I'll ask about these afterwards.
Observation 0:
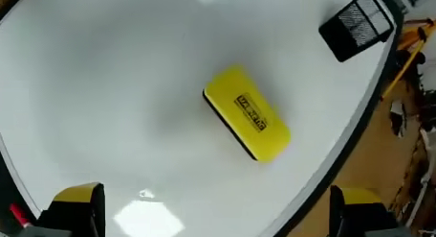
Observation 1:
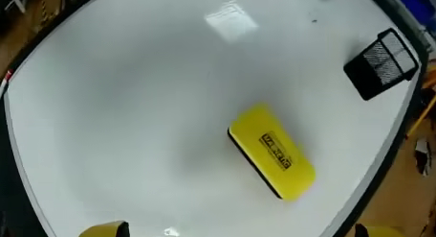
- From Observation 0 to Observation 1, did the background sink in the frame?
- Yes
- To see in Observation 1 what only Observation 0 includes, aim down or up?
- Down
